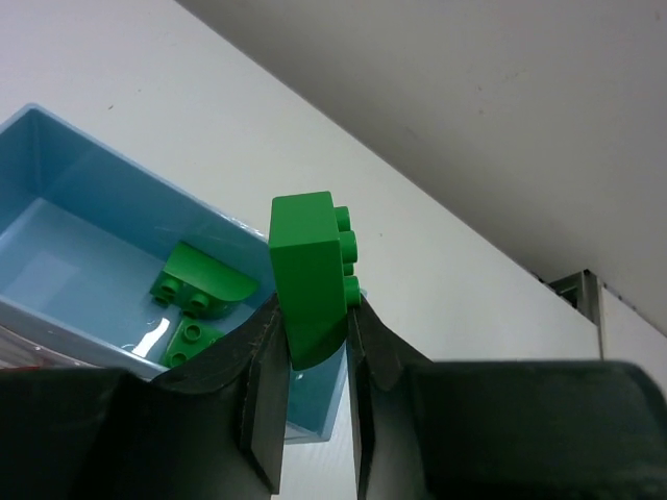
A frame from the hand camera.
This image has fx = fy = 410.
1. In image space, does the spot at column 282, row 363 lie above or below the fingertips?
The spot at column 282, row 363 appears below the fingertips in the picture.
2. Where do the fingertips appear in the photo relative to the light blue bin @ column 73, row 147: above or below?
In the photo, the fingertips are below the light blue bin @ column 73, row 147.
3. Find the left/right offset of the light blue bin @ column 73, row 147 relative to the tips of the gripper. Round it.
For the light blue bin @ column 73, row 147: 0.11 meters to the left.
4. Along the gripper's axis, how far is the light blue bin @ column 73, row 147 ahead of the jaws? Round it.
0.06 meters more.
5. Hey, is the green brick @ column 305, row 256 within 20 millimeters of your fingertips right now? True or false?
False.
